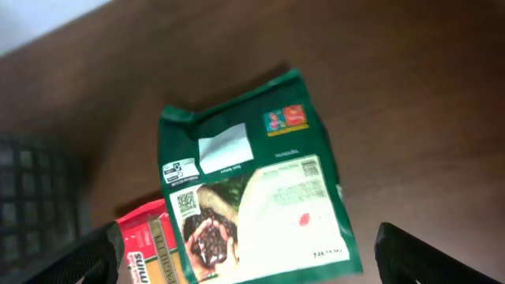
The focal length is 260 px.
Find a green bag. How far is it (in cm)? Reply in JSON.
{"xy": [249, 177], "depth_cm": 27.7}
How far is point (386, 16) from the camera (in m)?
0.33
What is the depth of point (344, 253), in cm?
26.5
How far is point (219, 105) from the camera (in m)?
0.34
